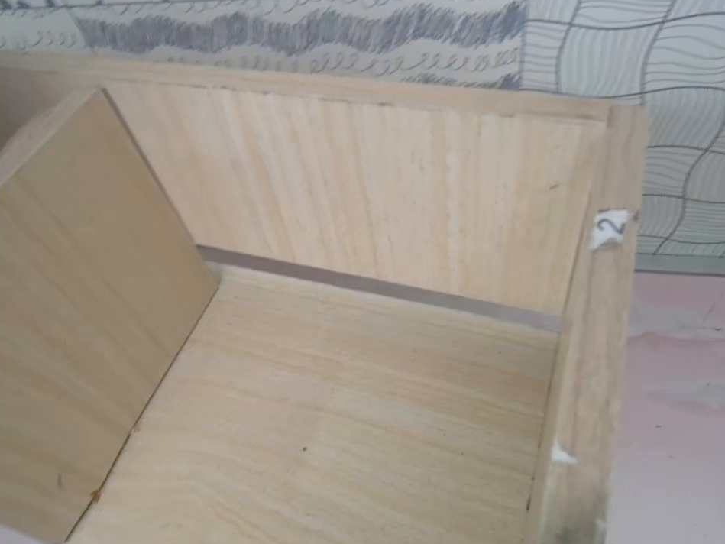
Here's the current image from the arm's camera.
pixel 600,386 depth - 10.6 centimetres.
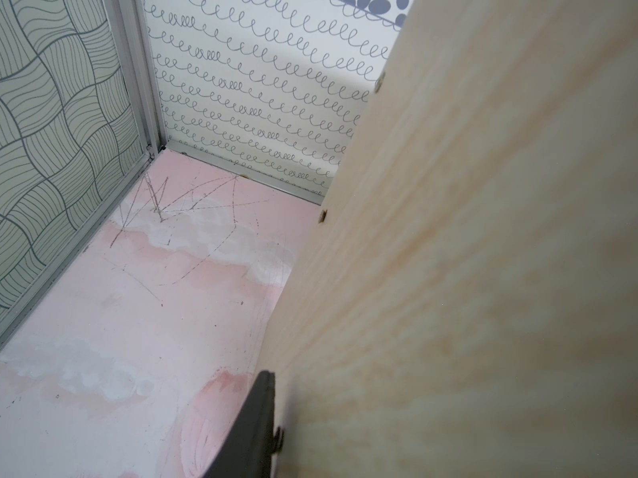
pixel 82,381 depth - 26.1 centimetres.
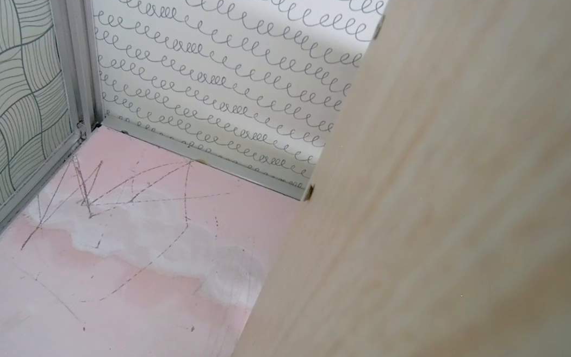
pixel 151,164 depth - 46.2 centimetres.
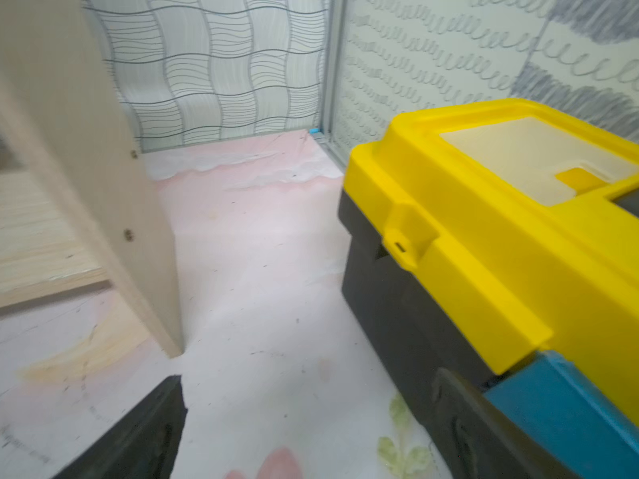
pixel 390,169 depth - 16.6 centimetres.
